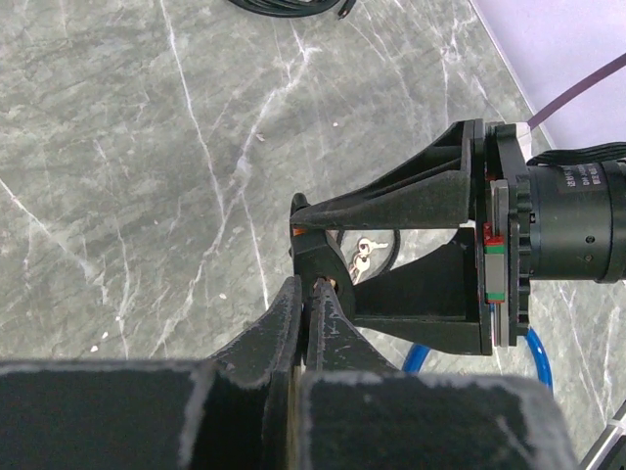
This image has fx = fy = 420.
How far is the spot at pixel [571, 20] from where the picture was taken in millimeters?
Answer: 483 mm
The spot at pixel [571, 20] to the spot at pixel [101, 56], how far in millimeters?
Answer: 506 mm
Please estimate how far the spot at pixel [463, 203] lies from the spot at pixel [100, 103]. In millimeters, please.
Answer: 290 mm
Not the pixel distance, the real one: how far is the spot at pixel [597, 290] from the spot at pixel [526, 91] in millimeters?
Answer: 263 mm
